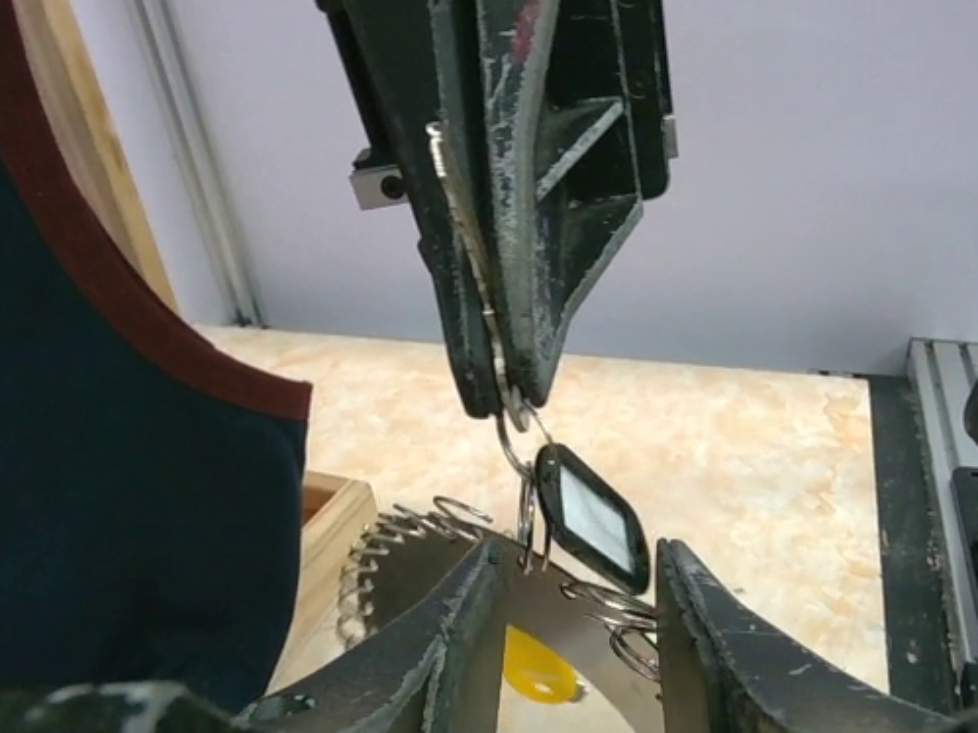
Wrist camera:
- In this image, how far are the gripper's fingertips from the black tag at x=594, y=524?
- Close to 1.3 centimetres.
